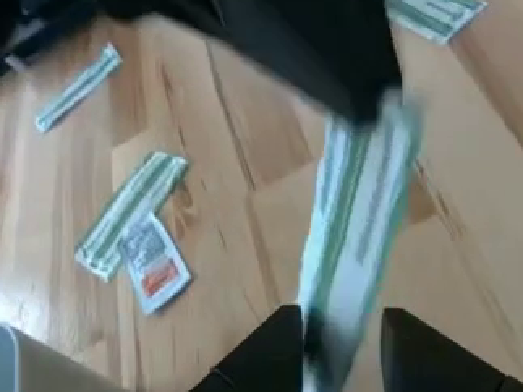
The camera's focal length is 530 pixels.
Please say if the white printed packet located at (159, 274) is on the left or right of the tool.
(A) right (B) left
B

How long is a straight line from the fingertips to the green-and-white bandage strip located at (144, 191)?
(A) 499 mm (B) 258 mm
B

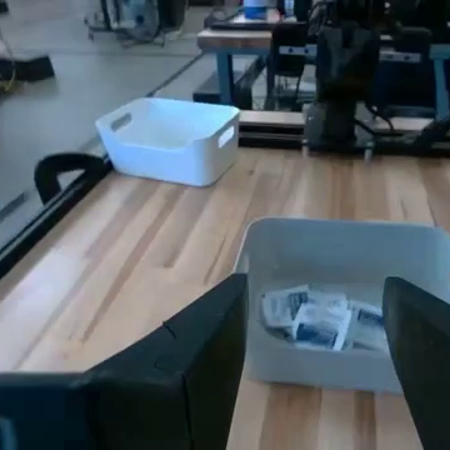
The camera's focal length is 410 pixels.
How long is a straight line from the fingertips to the white packet located at (321, 325)?
(A) 200 mm (B) 289 mm
B

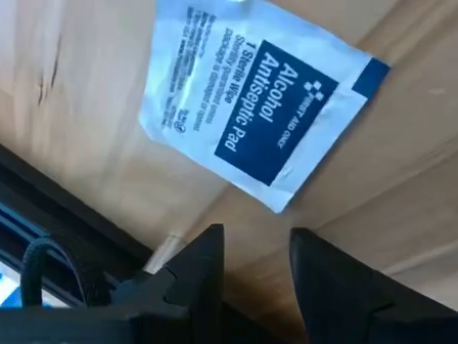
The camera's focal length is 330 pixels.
How long is a straight line from the fingertips to the white packet?
(A) 54 mm (B) 118 mm
A

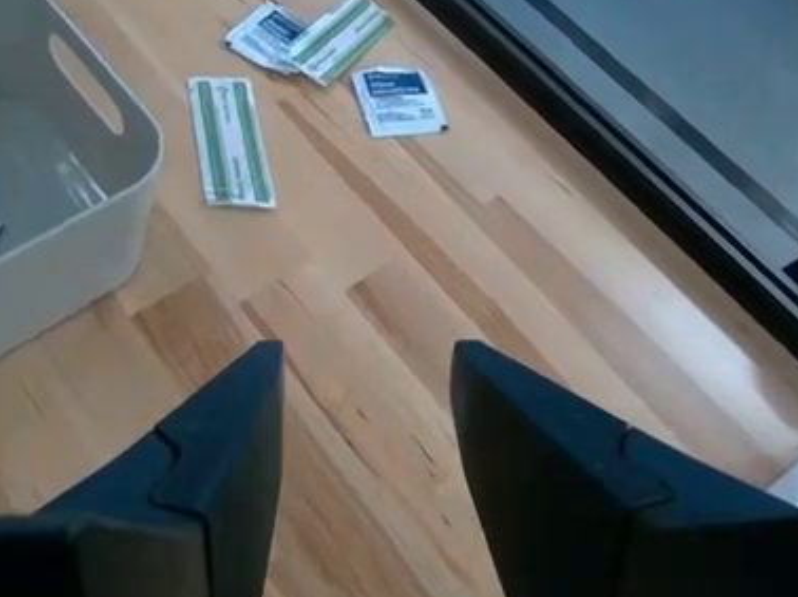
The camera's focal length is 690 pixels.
How long is a straight line from the fingertips to the narrow green-striped strip packet located at (231, 152)?
(A) 134 mm (B) 266 mm
B

